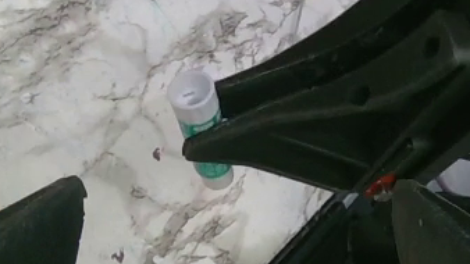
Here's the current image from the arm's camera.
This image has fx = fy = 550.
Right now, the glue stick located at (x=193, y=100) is 82mm from the gripper tips.
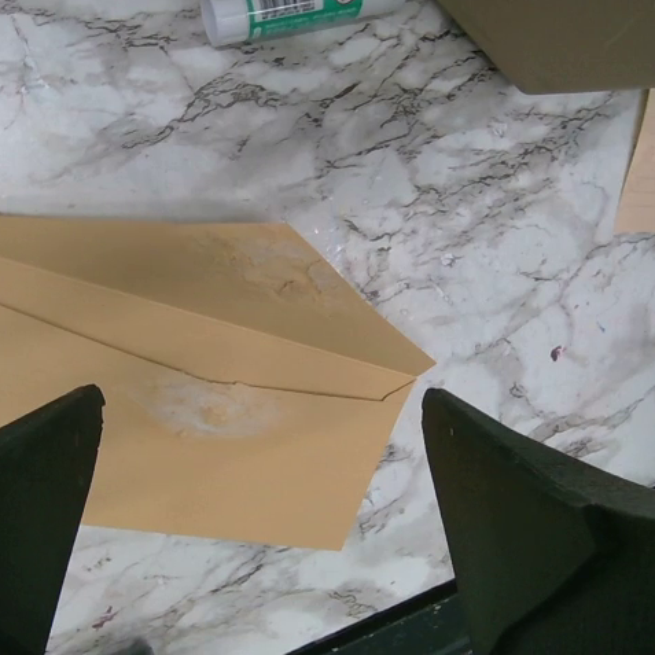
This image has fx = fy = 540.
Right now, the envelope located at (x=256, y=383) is 109mm from the gripper tips.
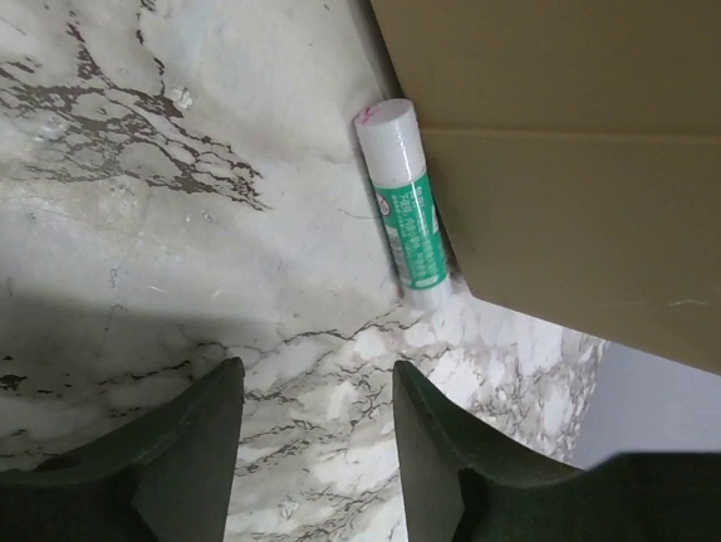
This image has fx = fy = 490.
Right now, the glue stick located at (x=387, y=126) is 80mm from the gripper tips.
